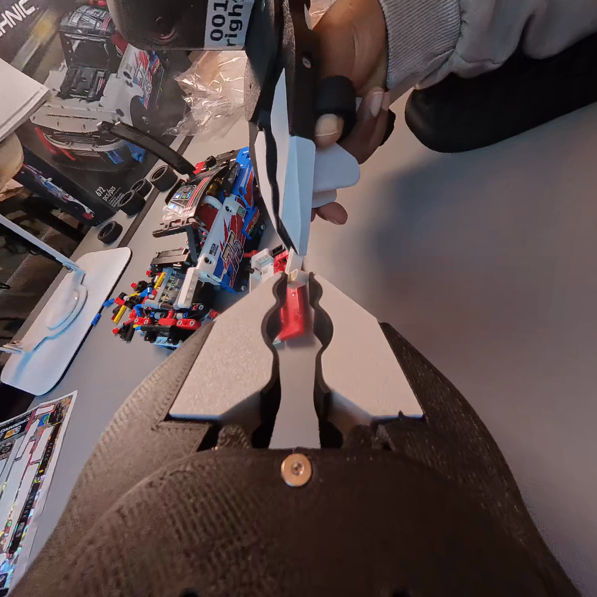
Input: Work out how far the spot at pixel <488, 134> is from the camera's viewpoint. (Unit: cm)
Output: Its depth is about 21.4 cm.
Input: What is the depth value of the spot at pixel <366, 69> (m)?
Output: The camera is 0.166 m from the spot at pixel <366, 69>.
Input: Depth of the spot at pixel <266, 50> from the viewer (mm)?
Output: It's about 151 mm away.
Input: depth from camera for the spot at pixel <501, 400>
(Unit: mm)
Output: The spot at pixel <501, 400> sits about 138 mm away.
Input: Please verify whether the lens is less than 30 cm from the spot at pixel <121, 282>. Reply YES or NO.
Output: NO.
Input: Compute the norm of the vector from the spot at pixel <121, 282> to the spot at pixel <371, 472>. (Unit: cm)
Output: Approximately 42.0 cm.
